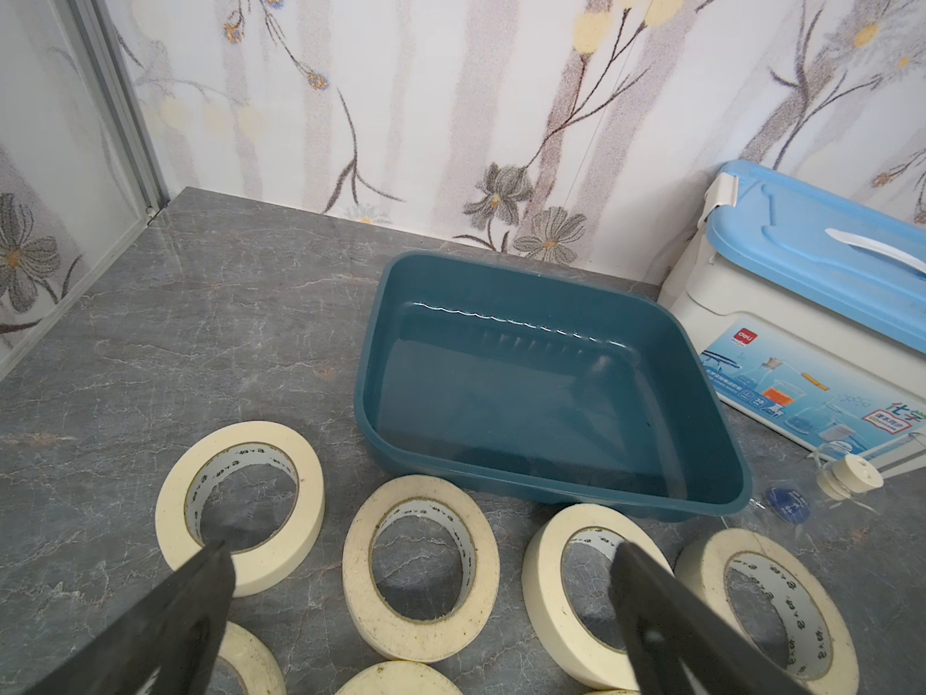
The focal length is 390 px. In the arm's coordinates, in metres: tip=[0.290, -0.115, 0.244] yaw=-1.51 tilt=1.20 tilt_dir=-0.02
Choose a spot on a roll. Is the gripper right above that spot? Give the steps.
Roll: at (416, 490)
Spot straight below the gripper: (352, 658)
Offset right in the image ≈ 0.040 m
Offset up in the image ≈ 0.100 m
Image right, in the arm's axes = (cos(yaw), sin(yaw)) = (cos(-1.51), sin(-1.51)) = (0.061, -0.998)
Image up, in the arm's axes = (-sin(yaw), cos(yaw)) = (0.998, 0.061)
Move = offset right × image right + offset up × image up = 0.040 × (0.061, -0.998) + 0.100 × (0.998, 0.061) = (0.102, -0.034) m
Target = tip + move = (0.290, -0.115) + (0.102, -0.034) = (0.392, -0.149) m
Distance to move = √(0.102² + (-0.034)²) = 0.108 m
Lined up (within 0.02 m)? 0.108 ≥ 0.02, so no
